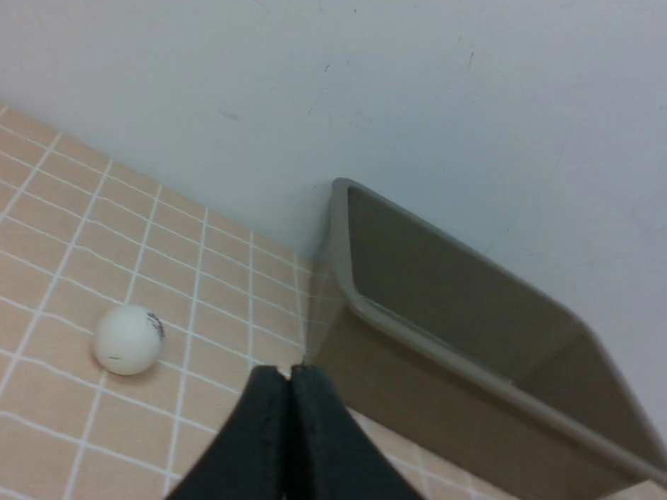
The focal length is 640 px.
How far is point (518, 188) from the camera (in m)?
0.584
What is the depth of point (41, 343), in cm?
34.6
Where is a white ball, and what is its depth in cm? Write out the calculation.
Location: (128, 335)
Edge pixels: (119, 374), (136, 306)
Apparent size = sqrt((136 - 119)**2 + (374 - 306)**2) = 70 px
Real size ~ 3.8 cm
Distance = focal length * real size / apparent size = 640 * 3.8 / 70 = 34.7 cm
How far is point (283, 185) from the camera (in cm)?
58.5
